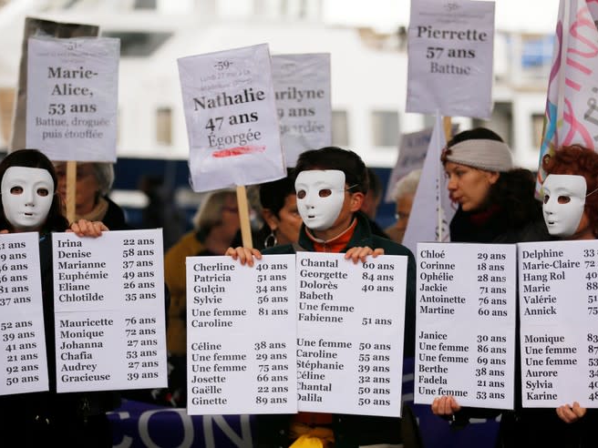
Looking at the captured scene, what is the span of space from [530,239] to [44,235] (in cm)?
217

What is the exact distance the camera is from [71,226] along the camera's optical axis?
421 inches

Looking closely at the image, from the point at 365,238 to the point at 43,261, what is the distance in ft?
4.69

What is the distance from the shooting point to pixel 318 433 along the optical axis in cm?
1031

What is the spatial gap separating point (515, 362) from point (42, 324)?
2.02 metres

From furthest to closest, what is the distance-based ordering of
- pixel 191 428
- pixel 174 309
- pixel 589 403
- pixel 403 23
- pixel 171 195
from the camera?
pixel 403 23 > pixel 171 195 > pixel 174 309 > pixel 191 428 > pixel 589 403

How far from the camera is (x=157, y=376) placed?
10583 millimetres

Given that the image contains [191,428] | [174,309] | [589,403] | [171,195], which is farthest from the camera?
[171,195]

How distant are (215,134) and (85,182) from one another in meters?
3.04

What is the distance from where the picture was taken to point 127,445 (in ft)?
43.0

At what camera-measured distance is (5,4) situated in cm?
5621

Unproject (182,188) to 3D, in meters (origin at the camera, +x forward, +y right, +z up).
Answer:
(44.83, -2.11, 0.64)

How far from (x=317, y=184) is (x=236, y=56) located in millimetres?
1339

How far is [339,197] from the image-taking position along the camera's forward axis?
1045 centimetres

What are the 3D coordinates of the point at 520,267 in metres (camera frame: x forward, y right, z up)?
(10.24, 0.92, -0.18)

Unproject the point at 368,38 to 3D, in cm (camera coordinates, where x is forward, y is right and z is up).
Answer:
(5152, 146, 388)

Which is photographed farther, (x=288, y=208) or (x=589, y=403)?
(x=288, y=208)

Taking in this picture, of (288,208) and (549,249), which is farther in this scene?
(288,208)

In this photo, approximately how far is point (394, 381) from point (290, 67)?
18.7ft

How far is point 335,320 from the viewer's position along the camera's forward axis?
10.3 meters

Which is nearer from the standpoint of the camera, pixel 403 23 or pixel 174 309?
pixel 174 309

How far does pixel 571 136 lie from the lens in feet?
42.7

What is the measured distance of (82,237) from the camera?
10.6 m
